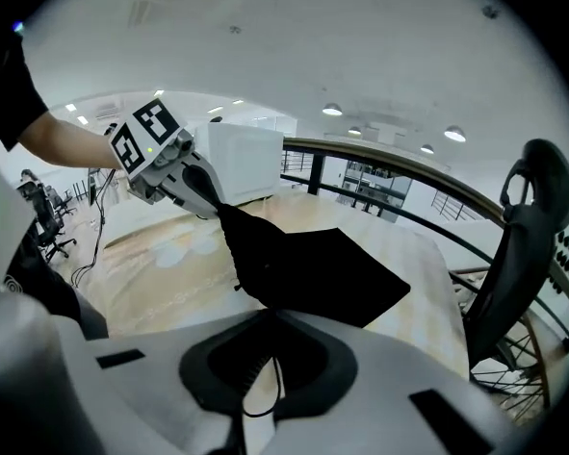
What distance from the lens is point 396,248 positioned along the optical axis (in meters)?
0.367

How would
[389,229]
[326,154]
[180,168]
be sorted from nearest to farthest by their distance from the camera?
[180,168]
[389,229]
[326,154]

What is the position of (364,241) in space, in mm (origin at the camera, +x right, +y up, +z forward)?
(222, -38, 377)

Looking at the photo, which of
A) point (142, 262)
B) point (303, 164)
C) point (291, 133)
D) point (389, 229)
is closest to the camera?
point (142, 262)

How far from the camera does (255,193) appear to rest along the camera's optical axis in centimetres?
50.1

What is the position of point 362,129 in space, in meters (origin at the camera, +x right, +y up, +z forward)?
(3.116, 3.922, 4.895)

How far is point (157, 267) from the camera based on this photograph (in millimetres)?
208

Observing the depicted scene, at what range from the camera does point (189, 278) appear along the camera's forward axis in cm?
20.6

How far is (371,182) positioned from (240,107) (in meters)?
6.539

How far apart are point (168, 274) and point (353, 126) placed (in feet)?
23.126

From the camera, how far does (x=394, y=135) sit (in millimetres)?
4292

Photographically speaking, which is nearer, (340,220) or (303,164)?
(340,220)

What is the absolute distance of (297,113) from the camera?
4349mm

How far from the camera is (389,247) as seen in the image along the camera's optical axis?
14.43 inches

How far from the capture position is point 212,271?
0.228 meters

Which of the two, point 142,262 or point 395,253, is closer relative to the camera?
point 142,262

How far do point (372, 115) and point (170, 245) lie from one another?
659.0 cm

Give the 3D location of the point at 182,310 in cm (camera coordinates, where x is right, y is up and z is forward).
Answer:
(-14.2, -11.4, 15.7)

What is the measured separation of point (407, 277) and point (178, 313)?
0.444 m

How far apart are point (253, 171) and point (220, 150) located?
134 millimetres

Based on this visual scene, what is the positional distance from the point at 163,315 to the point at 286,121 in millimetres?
6429

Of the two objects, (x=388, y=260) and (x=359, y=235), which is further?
(x=359, y=235)

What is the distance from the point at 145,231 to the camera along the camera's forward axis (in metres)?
0.292
